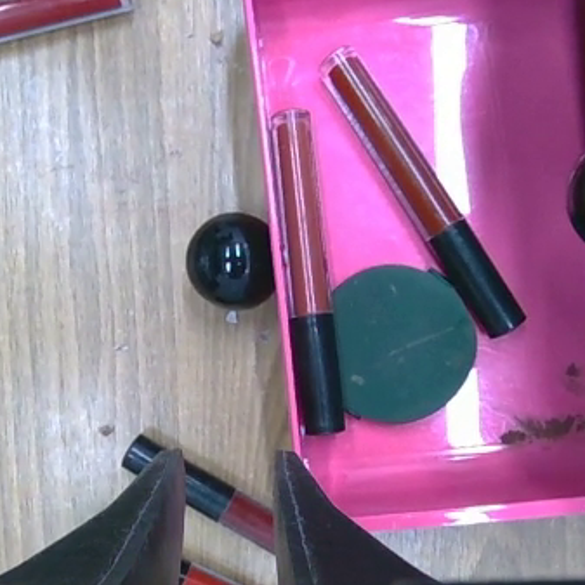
Prompt: aligned with the lip tube at x=407, y=169 within 3.5 cm?
Response: Nope.

Prompt: Relative to my fingertips, how far to the side is the round dark green compact? (in cm)
Response: right by 5.6

Prompt: What's the sideways correction so the jaws line up with the outer tube at x=313, y=342? (in cm)
Response: right by 2.5

Prompt: Depth of the lip tube at x=407, y=169 from the viewer? (in cm)
Response: 21.4

Prompt: depth of the outer tube at x=313, y=342
(in cm)
Response: 21.4

Prompt: How far does the arm still need to advance before the fingertips are even with the round dark green compact? (in cm)
Response: 7.2

